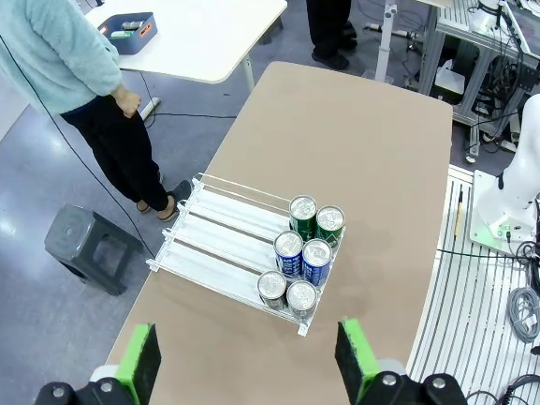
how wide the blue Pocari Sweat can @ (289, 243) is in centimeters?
4.4
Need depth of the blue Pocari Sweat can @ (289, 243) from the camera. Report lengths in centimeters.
58.5
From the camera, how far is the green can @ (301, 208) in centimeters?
61.3
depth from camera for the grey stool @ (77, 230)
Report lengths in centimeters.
142.3
